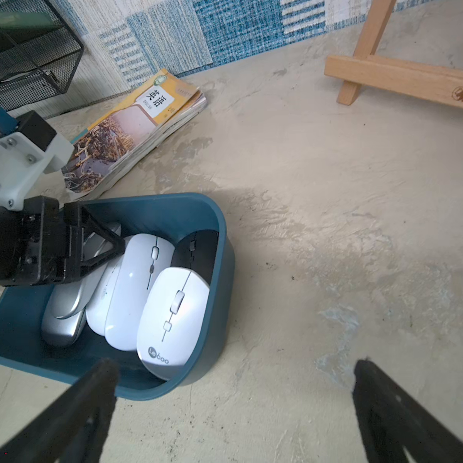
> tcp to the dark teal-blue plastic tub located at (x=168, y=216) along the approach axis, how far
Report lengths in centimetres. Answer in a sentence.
The remaining forward travel before the fingers are even with the dark teal-blue plastic tub located at (x=168, y=216) is 20.1 centimetres.
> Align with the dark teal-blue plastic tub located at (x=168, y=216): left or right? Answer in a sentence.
The dark teal-blue plastic tub located at (x=168, y=216) is positioned to the gripper's left.
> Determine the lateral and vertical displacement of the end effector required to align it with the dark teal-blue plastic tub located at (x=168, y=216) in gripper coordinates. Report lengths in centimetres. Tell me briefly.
Move the gripper 7.6 centimetres left and 2.9 centimetres down.
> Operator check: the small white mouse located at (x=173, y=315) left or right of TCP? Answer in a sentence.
From the hand's current position, the small white mouse located at (x=173, y=315) is to the left.
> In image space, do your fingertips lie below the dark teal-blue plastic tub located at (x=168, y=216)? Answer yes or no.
Yes.
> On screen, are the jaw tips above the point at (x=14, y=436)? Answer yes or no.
Yes.
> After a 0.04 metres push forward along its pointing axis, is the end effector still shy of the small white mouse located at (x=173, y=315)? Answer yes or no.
Yes.
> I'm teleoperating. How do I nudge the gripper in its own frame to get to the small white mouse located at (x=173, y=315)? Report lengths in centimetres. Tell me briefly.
Move 5.0 centimetres left, 6.3 centimetres down and 9.5 centimetres forward.
